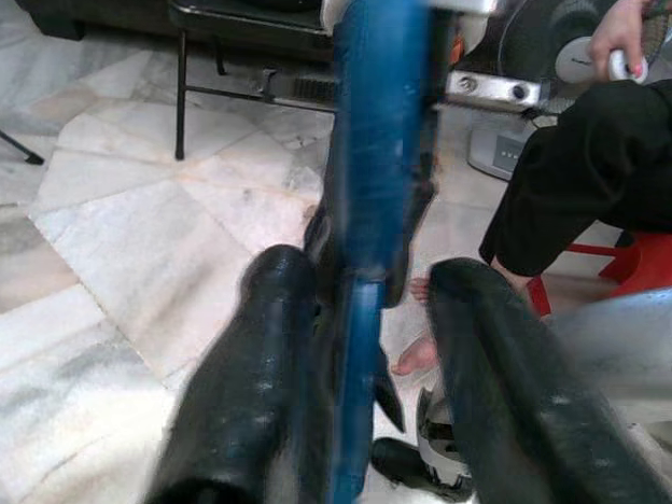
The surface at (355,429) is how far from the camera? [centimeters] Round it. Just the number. 11
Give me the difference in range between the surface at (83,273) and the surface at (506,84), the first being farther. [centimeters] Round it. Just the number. 80
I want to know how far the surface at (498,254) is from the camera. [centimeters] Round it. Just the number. 82
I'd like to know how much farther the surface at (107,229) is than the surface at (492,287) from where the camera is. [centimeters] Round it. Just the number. 94
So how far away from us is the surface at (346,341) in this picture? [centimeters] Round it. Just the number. 11
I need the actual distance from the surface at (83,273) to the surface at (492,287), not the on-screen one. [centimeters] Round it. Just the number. 105
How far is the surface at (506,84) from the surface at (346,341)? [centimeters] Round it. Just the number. 11
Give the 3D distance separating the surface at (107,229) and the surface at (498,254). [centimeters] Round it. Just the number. 87
